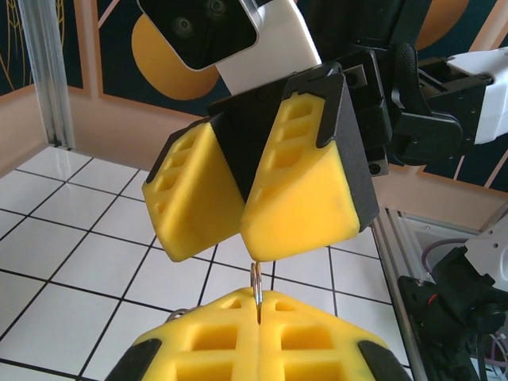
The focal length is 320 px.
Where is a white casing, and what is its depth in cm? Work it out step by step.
Location: (284, 51)
Edges: (216, 64), (306, 28)
Size in pixels = √((306 - 216)² + (64 - 28)²) = 97 px
Actual size ≈ 4.5 cm
Depth = focal length · actual size / size in pixels = 320 · 4.5 / 97 = 14.8 cm
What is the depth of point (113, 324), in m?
0.39
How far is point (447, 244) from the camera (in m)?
0.67
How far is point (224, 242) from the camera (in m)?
0.54
